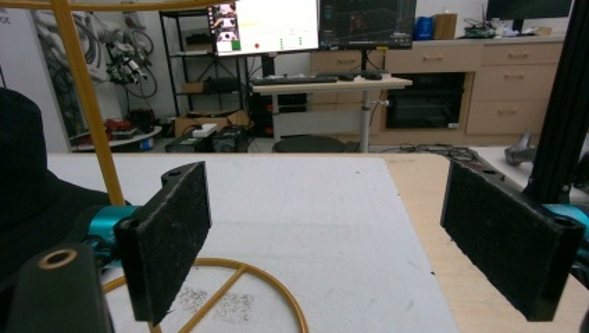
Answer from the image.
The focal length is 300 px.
Work out whether the surface at [397, 142] or the surface at [229, 226] is the more distant one.
[1] the surface at [397, 142]
[2] the surface at [229, 226]
Answer: 1
How far does the surface at [120, 172] lie from the point of view of this shot?
[1] 44 cm
[2] 10 cm
[3] 27 cm
[4] 17 cm
Answer: 1
I want to know how far the surface at [361, 315] is from the camera.
[1] 19 cm
[2] 8 cm
[3] 5 cm
[4] 12 cm
Answer: 1
Looking at this photo, would you say the surface at [346, 244] is nearer to the camera than the surface at [324, 160]?
[1] Yes
[2] No
Answer: 1
Is the surface at [385, 236] nearer than 50 cm to the camera or not?
[1] Yes
[2] No
Answer: 1
